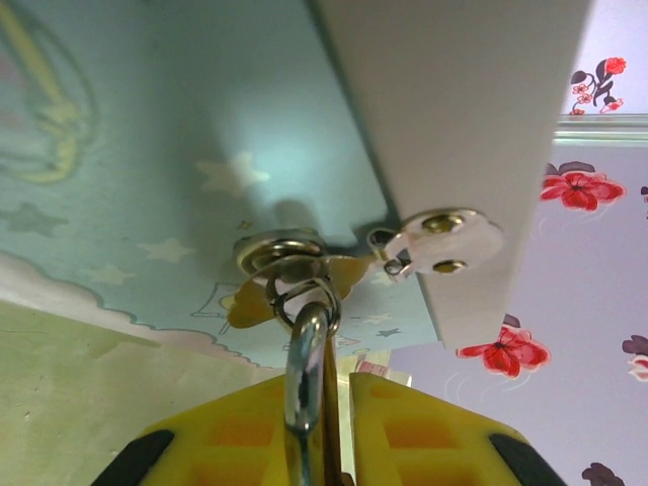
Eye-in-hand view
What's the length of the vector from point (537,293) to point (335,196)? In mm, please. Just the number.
598
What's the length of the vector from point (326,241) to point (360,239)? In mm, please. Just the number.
6
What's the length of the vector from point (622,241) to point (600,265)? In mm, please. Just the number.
48
